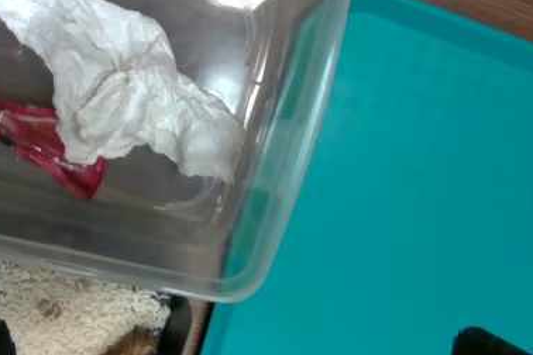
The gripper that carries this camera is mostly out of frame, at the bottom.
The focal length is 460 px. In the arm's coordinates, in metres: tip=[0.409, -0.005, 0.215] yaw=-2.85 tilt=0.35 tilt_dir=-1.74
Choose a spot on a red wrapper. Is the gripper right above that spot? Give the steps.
Red wrapper: pixel (21, 124)
Where the gripper would land: (181, 187)
Error right in the picture ≈ -0.090 m
Error up in the picture ≈ 0.042 m
Picture right, in the arm's axes = (cos(yaw), sin(yaw)) = (cos(-2.85), sin(-2.85)) = (-0.958, -0.287)
Picture up, in the arm's axes = (-sin(yaw), cos(yaw)) = (0.287, -0.958)
Move = error right · picture right + error up · picture up = -0.090 · (-0.958, -0.287) + 0.042 · (0.287, -0.958) = (0.098, -0.014) m
New position = tip + move = (0.409, -0.005) + (0.098, -0.014) = (0.507, -0.019) m
Distance to move = √(0.098² + (-0.014)²) = 0.099 m
Lined up (within 0.02 m)? 0.099 ≥ 0.02, so no
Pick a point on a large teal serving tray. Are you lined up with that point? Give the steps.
Large teal serving tray: pixel (494, 147)
Where the gripper would land: (181, 187)
Error right in the picture ≈ 0.232 m
Error up in the picture ≈ 0.026 m
Picture right, in the arm's axes = (cos(yaw), sin(yaw)) = (cos(-2.85), sin(-2.85)) = (-0.958, -0.287)
Picture up, in the arm's axes = (-sin(yaw), cos(yaw)) = (0.287, -0.958)
Move = error right · picture right + error up · picture up = 0.232 · (-0.958, -0.287) + 0.026 · (0.287, -0.958) = (-0.215, -0.091) m
New position = tip + move = (0.409, -0.005) + (-0.215, -0.091) = (0.194, -0.096) m
Distance to move = √((-0.215)² + (-0.091)²) = 0.233 m
Lined up (within 0.02 m)? 0.233 ≥ 0.02, so no
